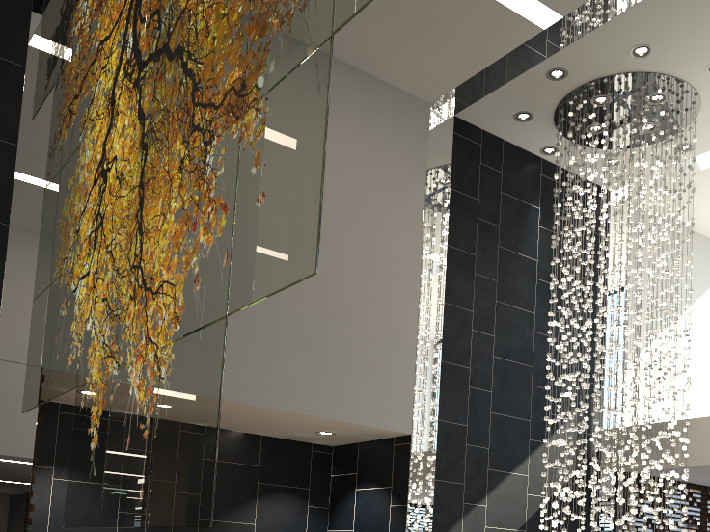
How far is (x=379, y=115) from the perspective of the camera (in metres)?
8.06

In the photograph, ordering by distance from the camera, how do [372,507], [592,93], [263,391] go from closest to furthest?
1. [263,391]
2. [372,507]
3. [592,93]

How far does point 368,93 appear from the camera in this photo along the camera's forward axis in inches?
316

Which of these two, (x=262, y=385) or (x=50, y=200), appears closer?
(x=50, y=200)

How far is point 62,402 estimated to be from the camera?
22.8 ft

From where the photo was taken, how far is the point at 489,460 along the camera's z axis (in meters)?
7.83

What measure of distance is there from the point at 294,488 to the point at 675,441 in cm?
397

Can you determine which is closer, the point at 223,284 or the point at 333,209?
the point at 223,284

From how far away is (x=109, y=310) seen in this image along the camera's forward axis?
3155mm

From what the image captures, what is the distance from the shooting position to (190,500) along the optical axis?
7.26 ft

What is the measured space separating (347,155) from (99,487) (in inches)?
205

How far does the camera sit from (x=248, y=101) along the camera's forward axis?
8.05ft

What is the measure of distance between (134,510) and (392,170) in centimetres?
576

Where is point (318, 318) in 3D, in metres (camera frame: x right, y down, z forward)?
(-0.30, 0.43, 7.11)

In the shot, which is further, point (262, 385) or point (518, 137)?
point (518, 137)

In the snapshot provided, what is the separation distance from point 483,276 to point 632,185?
5.10 feet

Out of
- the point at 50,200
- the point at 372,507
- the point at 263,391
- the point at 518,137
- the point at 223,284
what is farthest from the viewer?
the point at 518,137

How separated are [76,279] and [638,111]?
19.9 feet

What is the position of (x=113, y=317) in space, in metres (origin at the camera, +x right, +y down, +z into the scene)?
(-0.88, 0.19, 3.10)

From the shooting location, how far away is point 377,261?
7630mm

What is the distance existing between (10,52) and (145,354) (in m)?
4.19

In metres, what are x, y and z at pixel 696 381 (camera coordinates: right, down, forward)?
(4.16, 1.36, 10.06)

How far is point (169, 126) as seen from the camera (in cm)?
298
